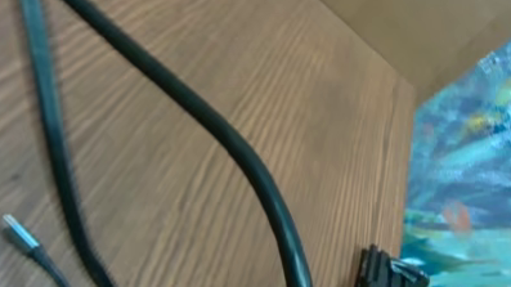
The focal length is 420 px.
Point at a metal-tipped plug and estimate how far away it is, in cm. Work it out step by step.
Pixel: (17, 233)
Endpoints: (3, 220), (33, 250)
Size in the image = √((33 - 3)² + (250 - 220)²) = 42 px
Actual size ≈ 2.8 cm
Depth = focal length × actual size / size in the image = 420 × 2.8 / 42 = 28.0 cm
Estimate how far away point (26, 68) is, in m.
0.333
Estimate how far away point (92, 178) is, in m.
0.325
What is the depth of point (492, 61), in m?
0.719
